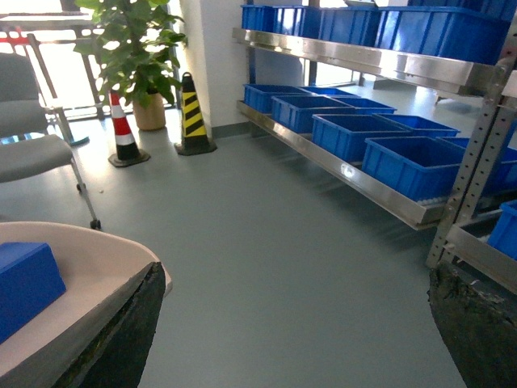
At which pixel can you see any tray, and how far away, in cm?
=> (90, 259), 27.4 cm
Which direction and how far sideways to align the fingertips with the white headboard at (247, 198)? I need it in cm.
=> No white headboard in this image
